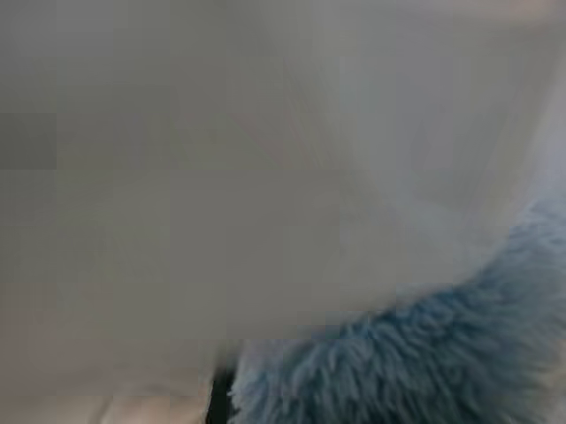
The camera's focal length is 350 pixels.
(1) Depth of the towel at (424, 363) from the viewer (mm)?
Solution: About 71 millimeters.
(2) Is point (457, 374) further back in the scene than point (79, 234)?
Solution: Nope
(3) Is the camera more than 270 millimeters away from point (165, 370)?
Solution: Nope
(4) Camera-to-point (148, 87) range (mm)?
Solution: About 164 millimeters from the camera.
